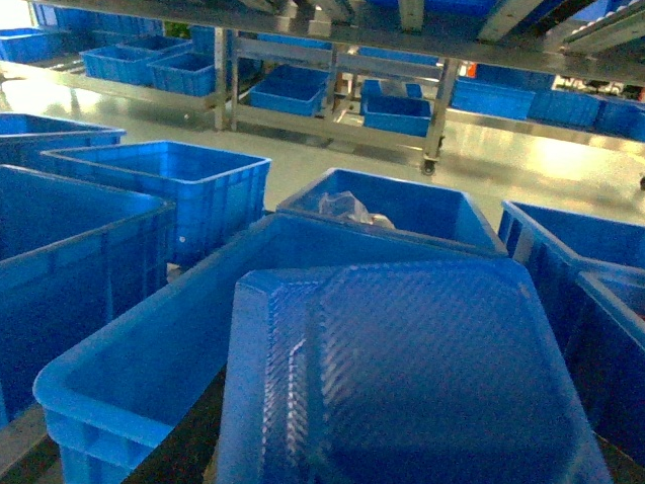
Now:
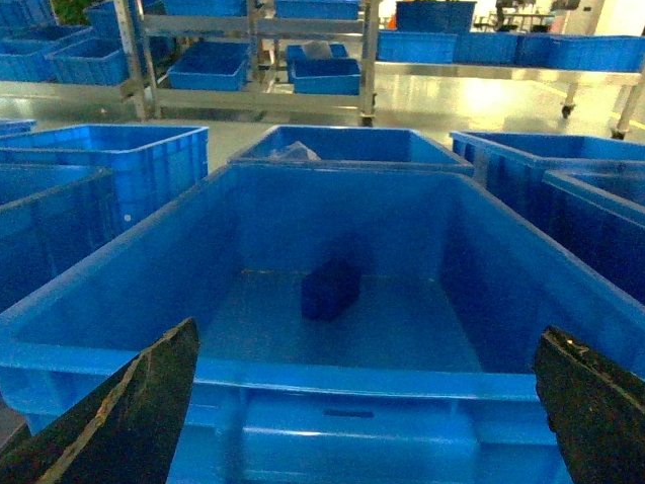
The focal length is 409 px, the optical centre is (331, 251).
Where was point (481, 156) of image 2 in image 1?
[525, 237]
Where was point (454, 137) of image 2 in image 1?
[505, 207]
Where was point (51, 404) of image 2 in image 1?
[77, 446]
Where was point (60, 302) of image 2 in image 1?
[102, 352]
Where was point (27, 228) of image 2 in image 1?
[95, 253]
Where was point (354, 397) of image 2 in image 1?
out of view
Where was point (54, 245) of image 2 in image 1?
[113, 267]
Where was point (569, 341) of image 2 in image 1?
on the gripper
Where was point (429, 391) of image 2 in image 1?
out of view
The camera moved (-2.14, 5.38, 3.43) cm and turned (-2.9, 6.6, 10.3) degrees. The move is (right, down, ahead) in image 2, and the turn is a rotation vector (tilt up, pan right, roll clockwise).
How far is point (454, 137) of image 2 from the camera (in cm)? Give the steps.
Match in image 1: (505, 207)
Lens distortion: small
Without the rotation = (505, 207) rotated by (2.9, -6.6, -10.3) degrees = (441, 163)
Parallax in y = 163 - 137 = 26 px
Pixels from centre = 163 - 251 = -88 px
Depth = (focal length * move down - pixels from centre * move ahead) / parallax = (409 * 5.38 - (-88) * 3.43) / 26 = (2200.42 - (-301.84)) / 26 = 2502.26 / 26 = 96.2 cm
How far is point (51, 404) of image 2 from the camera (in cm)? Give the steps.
Match in image 1: (77, 446)
Lens distortion: small
Without the rotation = (77, 446) rotated by (2.9, -6.6, -10.3) degrees = (55, 483)
Parallax in y = 483 - 404 = 79 px
Pixels from centre = 483 - 251 = 232 px
Depth = (focal length * move down - pixels from centre * move ahead) / parallax = (409 * 5.38 - 232 * 3.43) / 79 = (2200.42 - 795.76) / 79 = 1404.66 / 79 = 17.8 cm
